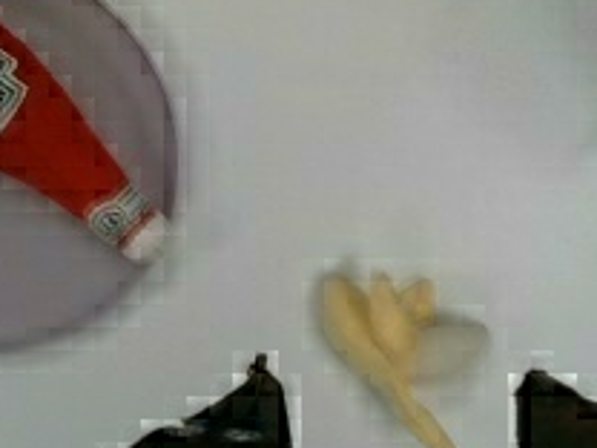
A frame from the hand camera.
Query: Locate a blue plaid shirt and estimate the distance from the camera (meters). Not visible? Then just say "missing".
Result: missing
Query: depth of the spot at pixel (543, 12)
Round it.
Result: ~0.59 meters
